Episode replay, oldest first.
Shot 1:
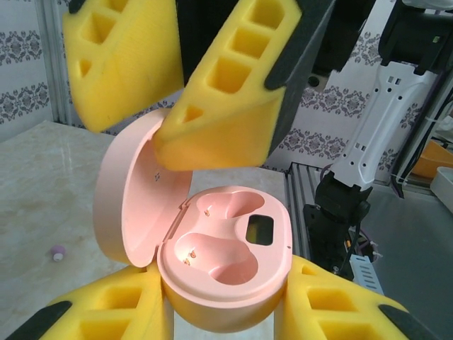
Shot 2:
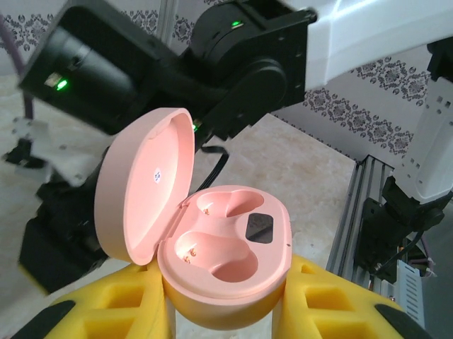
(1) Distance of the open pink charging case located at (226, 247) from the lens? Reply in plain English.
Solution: It's roughly 8.6 centimeters from the lens.
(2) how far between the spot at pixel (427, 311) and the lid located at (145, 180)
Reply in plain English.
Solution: Around 53.7 centimeters.
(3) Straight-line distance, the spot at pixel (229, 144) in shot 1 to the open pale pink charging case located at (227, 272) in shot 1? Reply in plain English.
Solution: approx 3.8 centimeters
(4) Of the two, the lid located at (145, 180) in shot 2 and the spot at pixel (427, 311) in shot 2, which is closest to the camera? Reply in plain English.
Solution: The lid located at (145, 180) in shot 2, it seems.
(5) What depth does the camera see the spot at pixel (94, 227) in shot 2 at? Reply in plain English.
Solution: 19.4 centimeters, roughly.
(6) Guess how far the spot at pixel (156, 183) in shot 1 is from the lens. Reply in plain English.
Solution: Roughly 9.6 centimeters.
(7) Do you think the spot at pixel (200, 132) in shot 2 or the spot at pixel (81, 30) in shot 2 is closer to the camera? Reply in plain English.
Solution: It's the spot at pixel (81, 30) in shot 2.
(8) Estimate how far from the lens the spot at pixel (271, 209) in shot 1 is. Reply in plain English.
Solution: The camera is 10.0 centimeters from the spot at pixel (271, 209) in shot 1.
